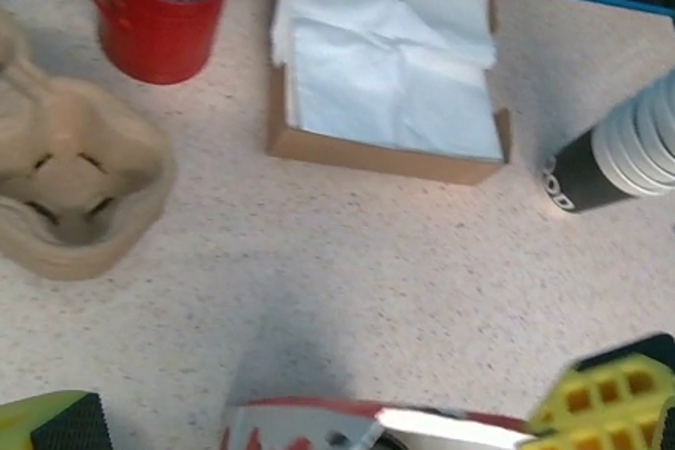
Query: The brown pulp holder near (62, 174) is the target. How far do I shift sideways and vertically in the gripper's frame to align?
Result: left 20.3 centimetres, then down 8.5 centimetres
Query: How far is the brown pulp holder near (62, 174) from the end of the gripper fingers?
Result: 35.6 centimetres
